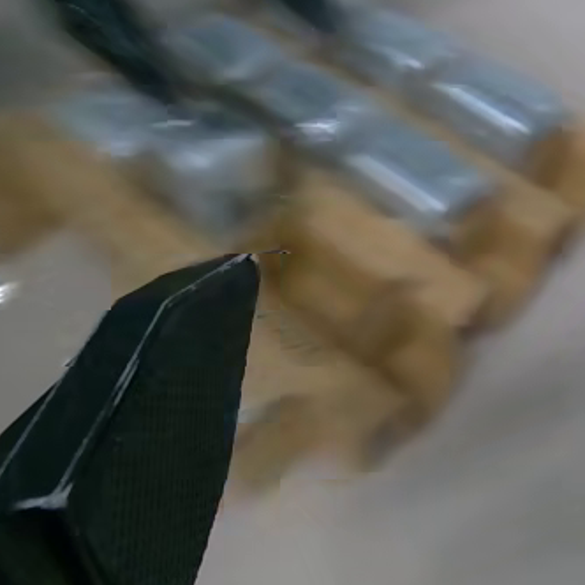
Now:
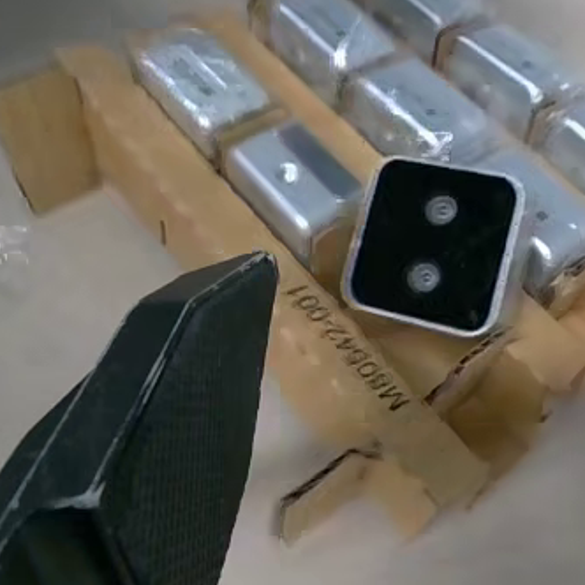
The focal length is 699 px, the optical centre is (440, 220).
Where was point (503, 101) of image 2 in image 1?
[390, 79]
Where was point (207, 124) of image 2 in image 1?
[127, 155]
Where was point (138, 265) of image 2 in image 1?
[98, 290]
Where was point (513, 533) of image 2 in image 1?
[455, 453]
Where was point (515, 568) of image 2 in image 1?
[459, 482]
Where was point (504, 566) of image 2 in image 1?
[450, 482]
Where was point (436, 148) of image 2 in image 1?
[327, 136]
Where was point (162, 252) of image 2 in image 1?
[118, 275]
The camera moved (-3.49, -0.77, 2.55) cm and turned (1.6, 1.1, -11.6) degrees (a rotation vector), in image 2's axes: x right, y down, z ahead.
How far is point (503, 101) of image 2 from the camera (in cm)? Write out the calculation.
Same point in image 1: (390, 79)
Lens distortion: small
With the camera's turn undone = (390, 79) rotated by (-1.6, -1.1, 11.6) degrees = (404, 90)
Shift in x = 404 - 503 = -99 px
Pixels from centre = 404 - 440 = -36 px
Depth = (focal length · move right - pixels from centre · move ahead) / shift = (699 · (-3.49) - (-36) · 2.55) / (-99) = (-2439.51 - (-91.8)) / (-99) = -2347.71 / (-99) = 23.7 cm
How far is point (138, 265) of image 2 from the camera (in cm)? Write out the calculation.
Same point in image 1: (98, 290)
Lens distortion: small
With the camera's turn undone = (98, 290) rotated by (-1.6, -1.1, 11.6) degrees = (71, 238)
Shift in x = 71 - 138 = -67 px
Pixels from centre = 71 - 440 = -369 px
Depth = (focal length · move right - pixels from centre · move ahead) / shift = (699 · (-3.49) - (-369) · 2.55) / (-67) = (-2439.51 - (-940.95)) / (-67) = -1498.56 / (-67) = 22.4 cm
